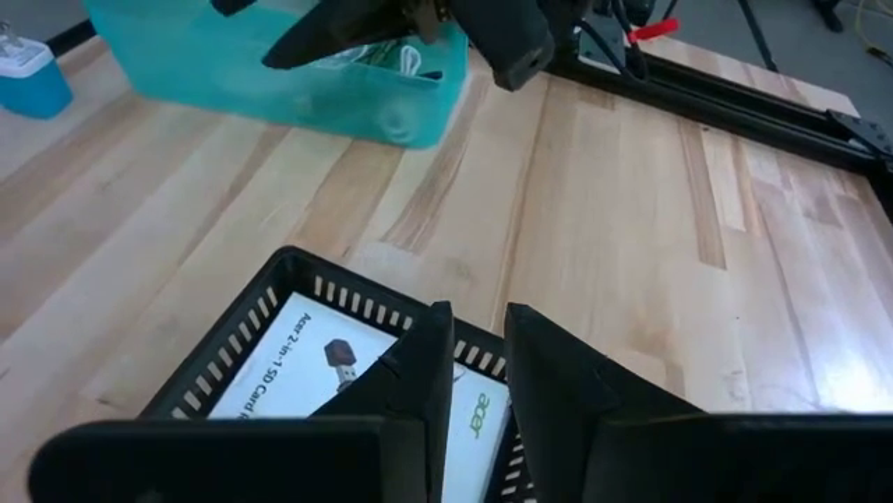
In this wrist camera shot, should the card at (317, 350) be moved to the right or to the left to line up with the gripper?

right

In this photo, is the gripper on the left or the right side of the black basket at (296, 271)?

right

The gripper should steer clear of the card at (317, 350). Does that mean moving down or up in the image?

up

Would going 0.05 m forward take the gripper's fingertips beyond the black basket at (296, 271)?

nope

